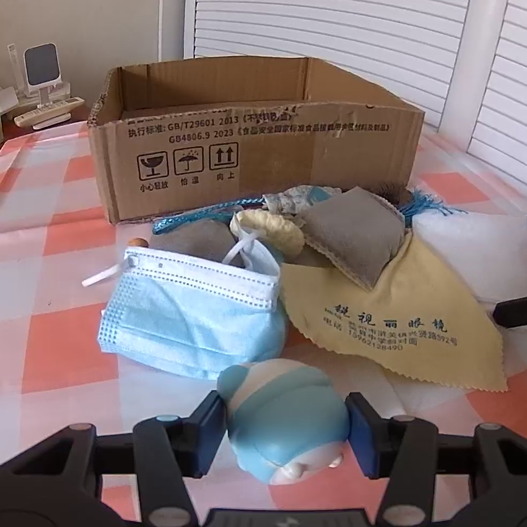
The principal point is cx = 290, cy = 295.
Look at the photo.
Estimate where the light blue soft doll is relative to the camera in 3D, returning x, y, z in centimetres with axes x right, y down, z forward. 0.1, 3.4, 11.7
Give me the signed offset of the grey pouch from the camera along each of the axes x right, y down, z forward, in centimetres. 4.2, -4.3, 24.2
Can you work out the 3D position of the blue face mask relative to the camera? Please use x right, y down, z forward and give the numbers in centimetres. -4.3, 0.3, 17.8
